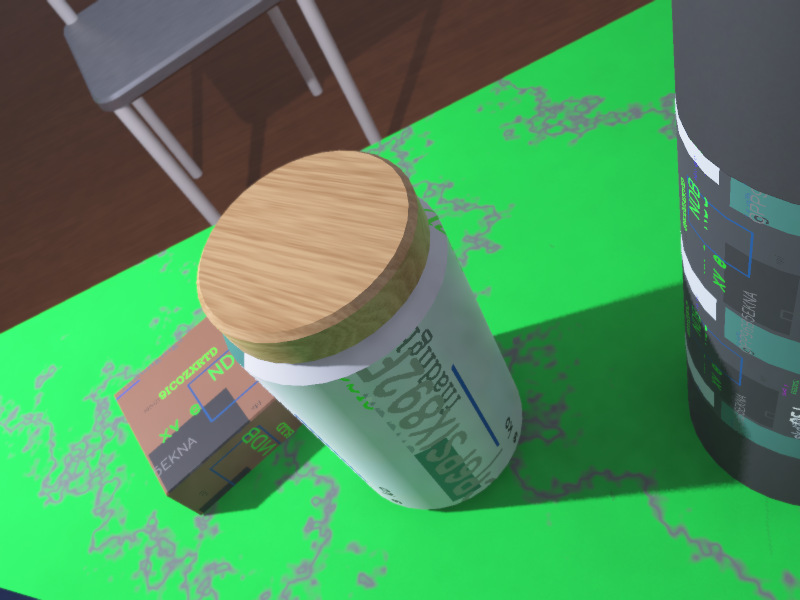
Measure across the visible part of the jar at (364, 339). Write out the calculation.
Actual span ~ 6.7 cm
Endpoints: (283, 403), (460, 265)
Apparent span = sqrt((460 - 283)**2 + (403 - 265)**2) = 224 px
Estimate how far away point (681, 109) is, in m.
0.14
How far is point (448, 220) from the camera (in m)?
0.36
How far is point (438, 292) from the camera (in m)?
0.19
